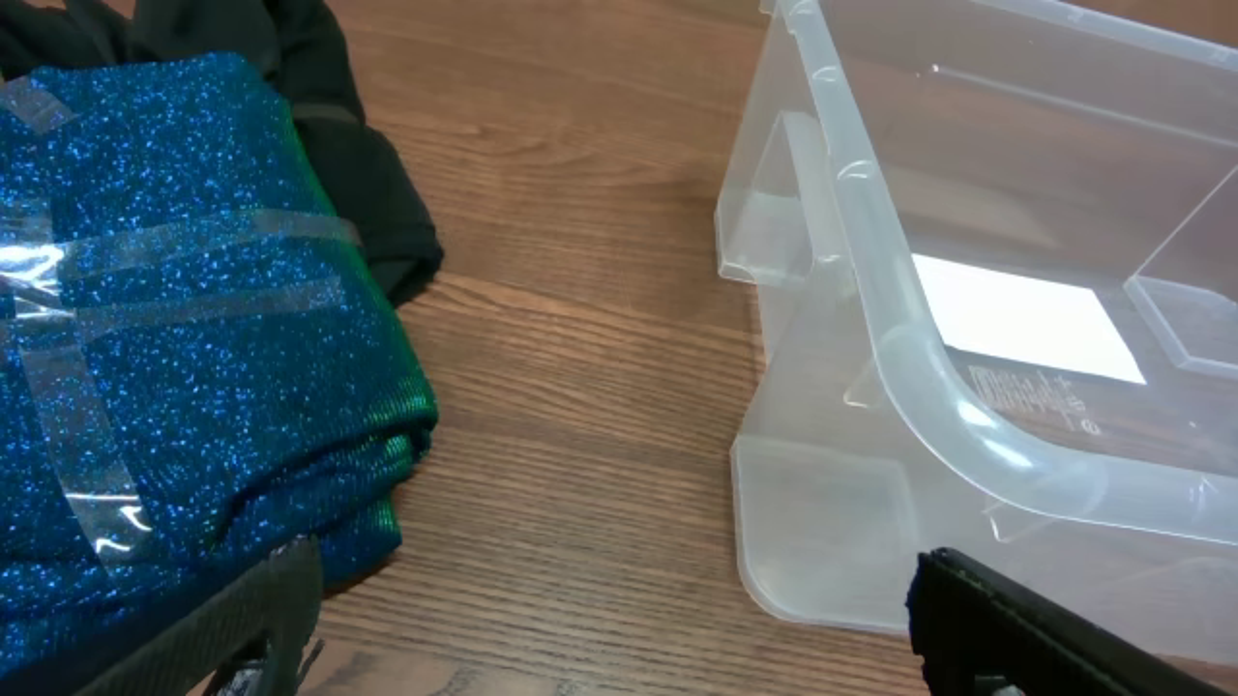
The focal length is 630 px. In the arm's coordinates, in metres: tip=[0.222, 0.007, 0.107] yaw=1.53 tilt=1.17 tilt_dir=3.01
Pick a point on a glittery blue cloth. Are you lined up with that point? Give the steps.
Glittery blue cloth: at (267, 416)
Going straight down, the gripper lands: below the picture
Gap right in the picture ≈ -0.085 m
Gap up in the picture ≈ 0.062 m
Picture right, in the arm's axes = (cos(yaw), sin(yaw)) = (cos(1.53), sin(1.53)) = (0.041, 0.999)
Picture up, in the arm's axes = (-sin(yaw), cos(yaw)) = (-0.999, 0.041)
Move = gap right × picture right + gap up × picture up = -0.085 × (0.041, 0.999) + 0.062 × (-0.999, 0.041) = (-0.065, -0.082) m
New position = tip + move = (0.222, 0.007) + (-0.065, -0.082) = (0.157, -0.075) m
Length of the move = √((-0.065)² + (-0.082)²) = 0.105 m
Lined up (within 0.02 m)? 0.105 ≥ 0.02, so no
